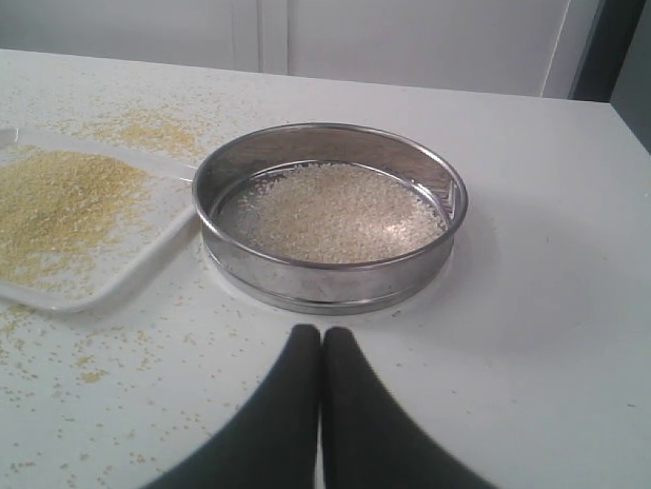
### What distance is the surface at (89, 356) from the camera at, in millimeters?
Around 329mm.

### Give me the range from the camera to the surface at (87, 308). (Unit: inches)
Around 14.2in.

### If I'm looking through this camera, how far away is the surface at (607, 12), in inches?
Around 30.9in.

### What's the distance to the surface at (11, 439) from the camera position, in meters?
Around 0.284m.

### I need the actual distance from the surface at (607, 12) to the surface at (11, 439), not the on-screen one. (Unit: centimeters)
Around 90.3cm.

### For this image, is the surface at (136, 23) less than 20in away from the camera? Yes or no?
No.

